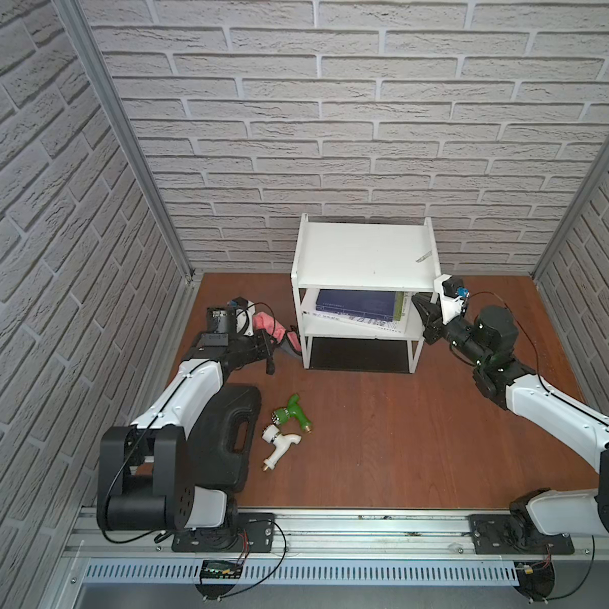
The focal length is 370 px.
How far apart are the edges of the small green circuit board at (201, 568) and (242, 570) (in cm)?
8.4
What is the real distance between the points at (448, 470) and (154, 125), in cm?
107.9
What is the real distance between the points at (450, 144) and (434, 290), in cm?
45.5
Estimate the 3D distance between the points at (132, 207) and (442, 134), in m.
0.811
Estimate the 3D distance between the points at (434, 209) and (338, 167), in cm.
31.0
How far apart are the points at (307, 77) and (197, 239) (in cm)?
60.4
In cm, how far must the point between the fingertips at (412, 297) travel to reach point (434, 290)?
10.4
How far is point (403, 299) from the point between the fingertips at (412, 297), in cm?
10.4
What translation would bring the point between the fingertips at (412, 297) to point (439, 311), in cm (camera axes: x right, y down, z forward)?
3.3, 3.0, -9.5
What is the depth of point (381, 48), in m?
0.767
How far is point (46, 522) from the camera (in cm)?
68.7
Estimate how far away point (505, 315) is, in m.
0.636
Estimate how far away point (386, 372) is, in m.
0.992
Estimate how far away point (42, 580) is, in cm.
68.2
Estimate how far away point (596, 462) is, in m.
0.471
